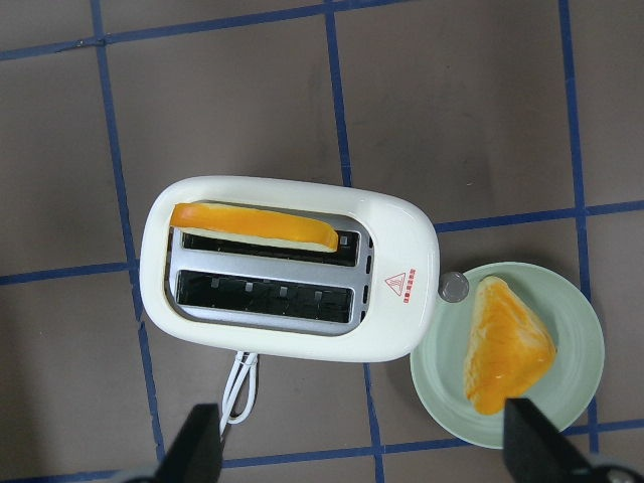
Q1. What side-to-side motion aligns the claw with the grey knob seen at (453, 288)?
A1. 8.7cm to the right

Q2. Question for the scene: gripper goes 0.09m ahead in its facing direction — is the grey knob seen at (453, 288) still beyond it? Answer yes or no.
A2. Yes

